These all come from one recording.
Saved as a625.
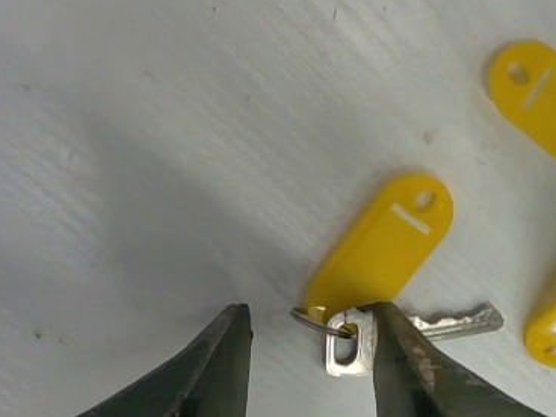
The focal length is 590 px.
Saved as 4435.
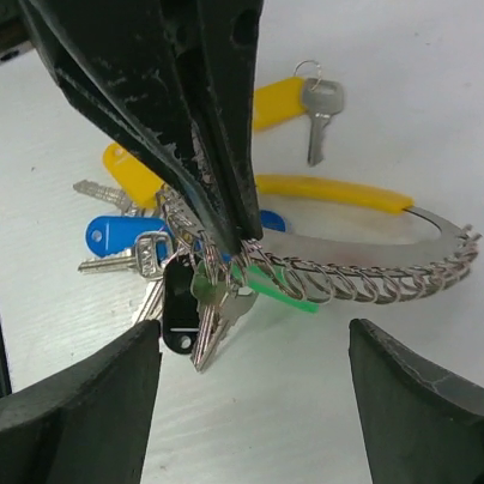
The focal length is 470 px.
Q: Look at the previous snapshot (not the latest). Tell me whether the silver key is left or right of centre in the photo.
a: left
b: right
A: b
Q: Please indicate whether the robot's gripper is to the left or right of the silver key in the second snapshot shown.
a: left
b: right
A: a
